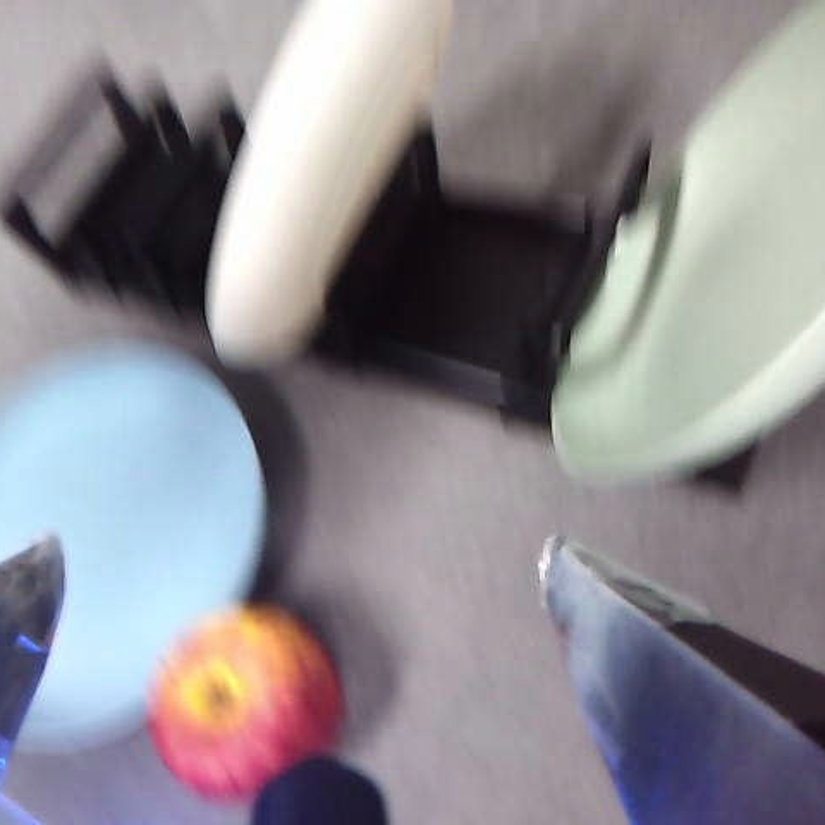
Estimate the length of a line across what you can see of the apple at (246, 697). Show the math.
Real size ~ 7.1 cm
Edge pixels: (158, 754), (323, 648)
Size in the image = sqrt((323 - 158)**2 + (754 - 648)**2) = 196 px
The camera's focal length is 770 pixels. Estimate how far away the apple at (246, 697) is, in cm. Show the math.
Depth = focal length * real size / size in the image = 770 * 7.1 / 196 = 27.9 cm
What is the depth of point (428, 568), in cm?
34.6
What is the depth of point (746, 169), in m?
0.315
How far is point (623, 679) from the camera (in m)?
0.108
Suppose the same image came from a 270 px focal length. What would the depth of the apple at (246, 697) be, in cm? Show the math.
Depth = focal length * real size / size in the image = 270 * 7.1 / 196 = 9.8 cm
